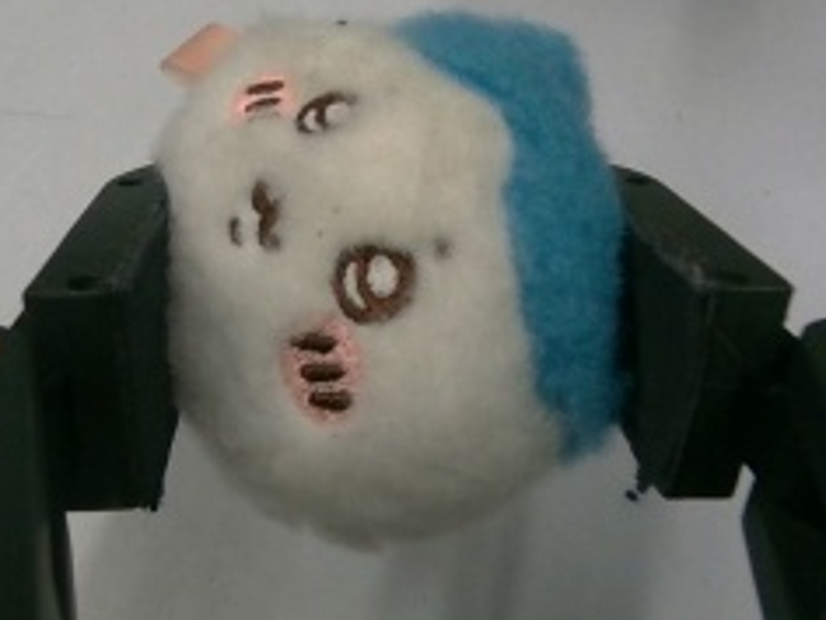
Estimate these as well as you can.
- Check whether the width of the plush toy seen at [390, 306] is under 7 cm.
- Yes
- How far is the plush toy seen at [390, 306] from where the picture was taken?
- About 7.5 cm
